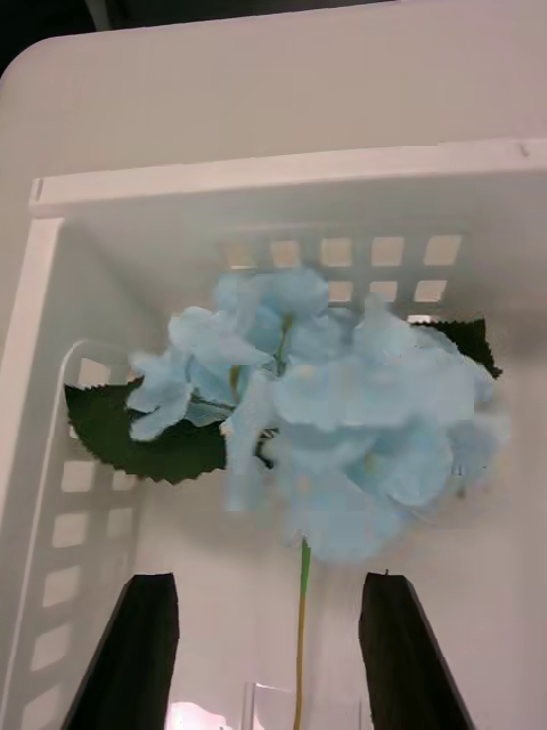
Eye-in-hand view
what's the real distance pixel (70, 513) to pixel (112, 218)
a. 140 millimetres
b. 213 millimetres
a
what's the real distance pixel (528, 298) to pixel (25, 363)
a. 600 millimetres
b. 382 millimetres
c. 243 millimetres
d. 155 millimetres
c
what's the real distance pixel (64, 559) to pixel (308, 132)
a. 510 millimetres
b. 312 millimetres
b
What's the camera depth reading for pixel (528, 298)?
a. 81 millimetres
b. 229 millimetres
c. 136 millimetres
d. 387 millimetres
b
